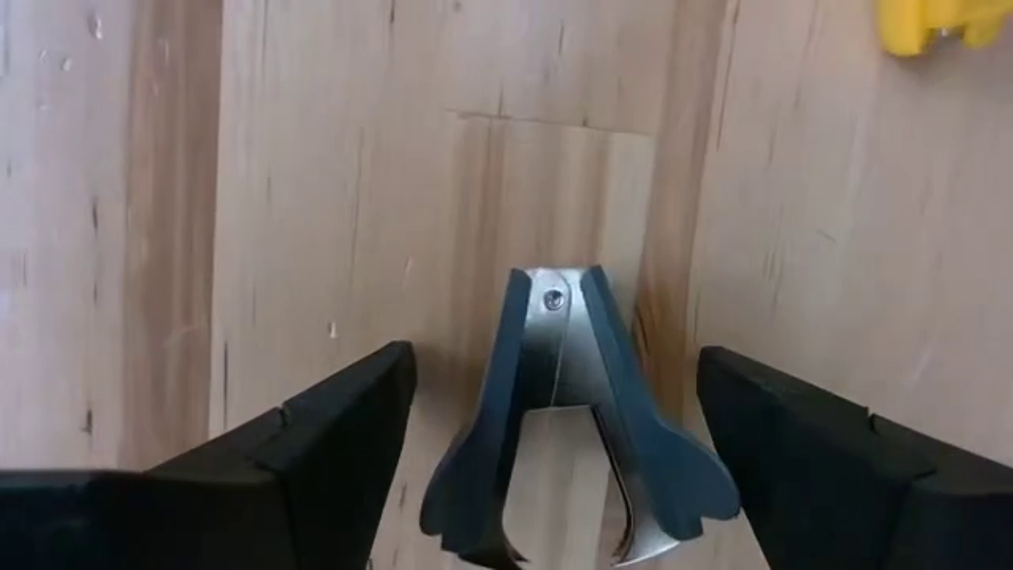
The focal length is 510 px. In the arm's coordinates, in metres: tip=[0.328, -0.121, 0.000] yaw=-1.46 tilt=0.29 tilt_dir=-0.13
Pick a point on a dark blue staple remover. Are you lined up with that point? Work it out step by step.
Dark blue staple remover: pixel (637, 428)
Spot straight below the gripper: (557, 379)
Gap right in the picture ≈ 0.009 m
Gap up in the picture ≈ -0.002 m
Picture right, in the arm's axes = (cos(yaw), sin(yaw)) = (cos(-1.46), sin(-1.46)) = (0.111, -0.994)
Picture up, in the arm's axes = (-sin(yaw), cos(yaw)) = (0.994, 0.111)
Move = gap right × picture right + gap up × picture up = 0.009 × (0.111, -0.994) + (-0.002) × (0.994, 0.111) = (-0.001, -0.009) m
Target = tip + move = (0.328, -0.121) + (-0.001, -0.009) = (0.327, -0.130) m
Length of the move = √((-0.001)² + (-0.009)²) = 0.009 m
Lined up (within 0.02 m)? 0.009 < 0.02, so yes
